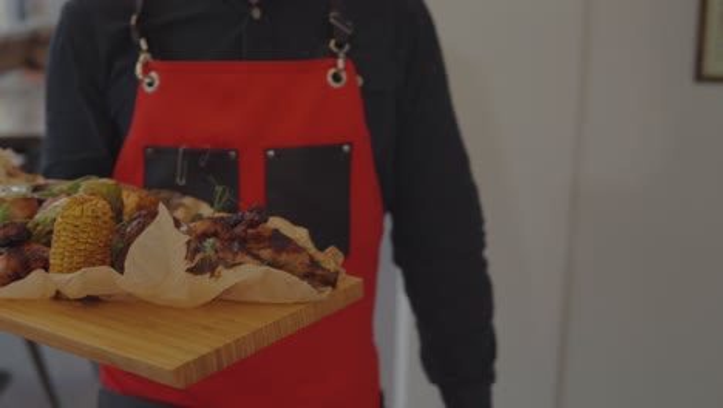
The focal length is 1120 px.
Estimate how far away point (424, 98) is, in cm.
145.9
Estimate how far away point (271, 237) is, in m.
1.035
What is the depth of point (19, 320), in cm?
96.9
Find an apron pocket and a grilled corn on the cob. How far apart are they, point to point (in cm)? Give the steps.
Apron pocket: at (312, 190), depth ≈ 142.2 cm
Grilled corn on the cob: at (82, 235), depth ≈ 101.8 cm
Difference across the image ≈ 19.7 cm
Depth difference = 142.2 − 101.8 = 40.4 cm
Distance = √(difference across the image² + depth difference²) = √(19.7² + 40.4²) = 44.9 cm
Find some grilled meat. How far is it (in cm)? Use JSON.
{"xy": [251, 248], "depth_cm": 102.8}
